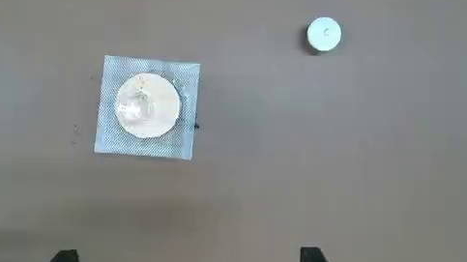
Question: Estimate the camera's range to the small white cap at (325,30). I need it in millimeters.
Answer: 582 mm.

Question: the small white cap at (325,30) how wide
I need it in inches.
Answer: 2.0 in.

